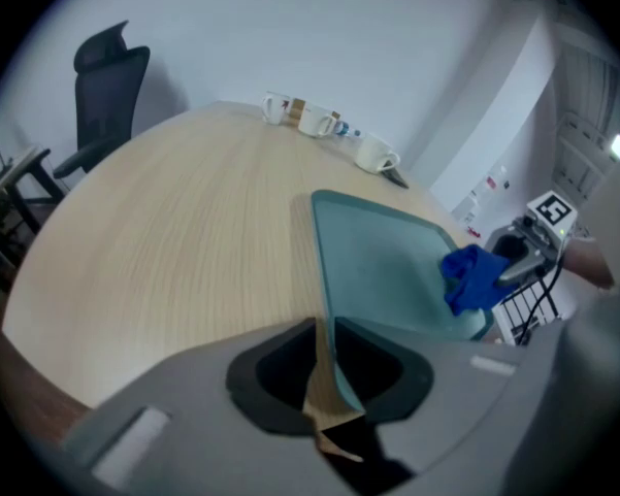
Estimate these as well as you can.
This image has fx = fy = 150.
Question: Depth of point (x=290, y=145) from the viewer?
a: 0.186 metres
b: 0.325 metres
c: 0.570 metres
Answer: b

Question: Looking at this photo, would you say point (x=263, y=292) is nearer to the camera than point (x=294, y=102)?
a: Yes
b: No
Answer: a

Question: Taking depth into account, what's the distance between point (x=263, y=292) and point (x=290, y=145)?
a: 0.545 metres
b: 0.346 metres
Answer: b

Question: Depth comparison between point (x=322, y=173) and point (x=207, y=215): which is farther?
a: point (x=322, y=173)
b: point (x=207, y=215)
Answer: a

